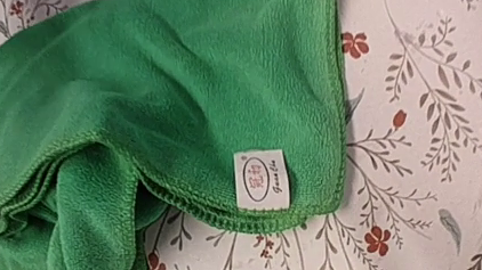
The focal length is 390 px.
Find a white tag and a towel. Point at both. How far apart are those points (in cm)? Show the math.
White tag: at (260, 173), depth ≈ 17.9 cm
Towel: at (111, 116), depth ≈ 17.3 cm
Offset across the image ≈ 7.4 cm
Depth offset = 17.9 − 17.3 = 0.6 cm
Distance = √(offset across the image² + depth offset²) = √(7.4² + 0.6²) = 7.4 cm
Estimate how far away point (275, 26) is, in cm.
21.2
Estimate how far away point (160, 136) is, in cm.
18.9
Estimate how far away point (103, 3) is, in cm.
25.4
